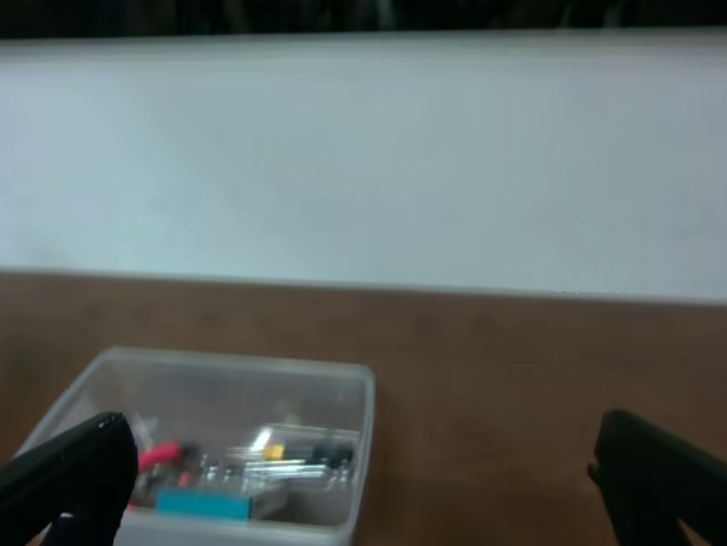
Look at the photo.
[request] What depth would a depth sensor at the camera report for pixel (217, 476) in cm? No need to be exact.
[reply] 53 centimeters
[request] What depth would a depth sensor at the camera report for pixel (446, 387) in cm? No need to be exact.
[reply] 63 centimeters
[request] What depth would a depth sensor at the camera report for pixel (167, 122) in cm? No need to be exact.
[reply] 70 centimeters
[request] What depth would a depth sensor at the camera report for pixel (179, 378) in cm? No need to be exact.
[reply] 56 centimeters
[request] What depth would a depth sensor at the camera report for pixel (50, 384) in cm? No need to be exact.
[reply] 65 centimeters
